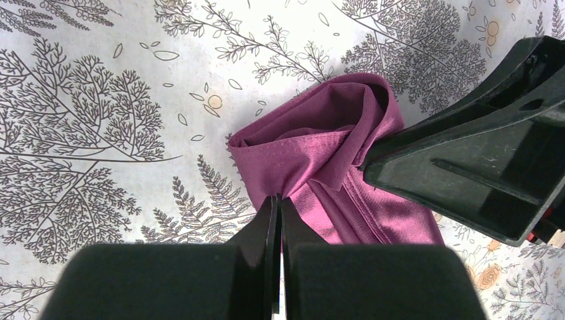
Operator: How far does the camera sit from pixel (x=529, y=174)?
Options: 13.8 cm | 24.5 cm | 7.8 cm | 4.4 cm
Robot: 13.8 cm
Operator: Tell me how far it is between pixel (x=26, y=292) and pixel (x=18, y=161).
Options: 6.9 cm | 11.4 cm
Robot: 6.9 cm
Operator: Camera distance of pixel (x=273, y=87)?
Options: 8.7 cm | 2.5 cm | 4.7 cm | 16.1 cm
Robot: 16.1 cm
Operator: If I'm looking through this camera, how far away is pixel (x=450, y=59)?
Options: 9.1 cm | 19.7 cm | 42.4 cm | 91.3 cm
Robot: 19.7 cm
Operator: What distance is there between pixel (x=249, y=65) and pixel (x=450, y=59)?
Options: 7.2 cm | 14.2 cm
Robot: 14.2 cm
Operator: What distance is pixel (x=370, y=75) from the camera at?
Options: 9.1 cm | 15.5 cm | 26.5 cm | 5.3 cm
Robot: 15.5 cm
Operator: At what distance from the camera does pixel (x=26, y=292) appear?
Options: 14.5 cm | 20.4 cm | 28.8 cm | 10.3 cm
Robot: 14.5 cm
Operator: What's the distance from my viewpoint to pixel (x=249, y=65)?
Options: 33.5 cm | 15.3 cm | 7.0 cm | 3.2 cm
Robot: 15.3 cm
